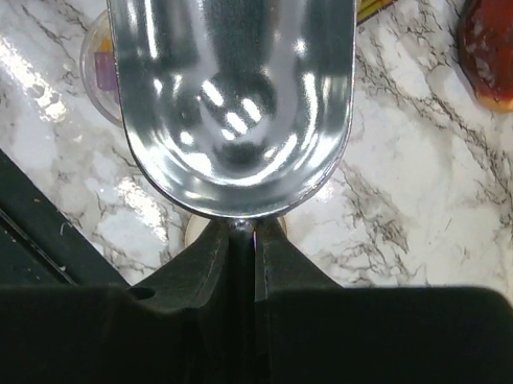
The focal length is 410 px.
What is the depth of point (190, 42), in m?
0.12
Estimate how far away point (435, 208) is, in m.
0.38
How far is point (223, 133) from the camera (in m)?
0.12
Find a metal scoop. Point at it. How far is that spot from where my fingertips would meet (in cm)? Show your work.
Where the fingertips would meet: pixel (247, 215), depth ≈ 14.9 cm
Metal scoop: pixel (232, 7), depth ≈ 11.9 cm
Forward = object depth - fingertip depth = 11.9 - 14.9 = -3.0 cm
Right of the fingertips ≈ -0.3 cm
Down from the fingertips ≈ -6.4 cm
Total distance = √(forward² + right² + down²) = √((-3.0)² + (-0.3)² + (-6.4)²) = 7.1 cm
